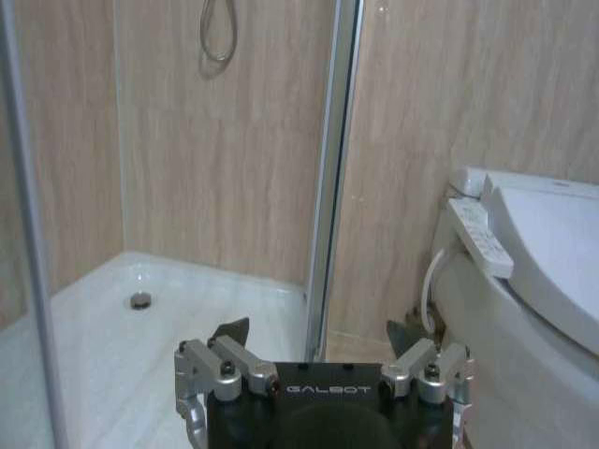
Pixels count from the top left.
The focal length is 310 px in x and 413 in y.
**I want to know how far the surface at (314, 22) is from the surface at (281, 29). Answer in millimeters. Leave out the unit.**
115

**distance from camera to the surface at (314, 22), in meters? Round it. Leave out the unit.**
1.06

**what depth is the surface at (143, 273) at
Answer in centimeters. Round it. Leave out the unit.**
121

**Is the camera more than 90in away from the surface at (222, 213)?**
no

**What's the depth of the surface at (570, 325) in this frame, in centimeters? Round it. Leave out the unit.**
57

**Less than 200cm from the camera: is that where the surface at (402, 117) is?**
yes

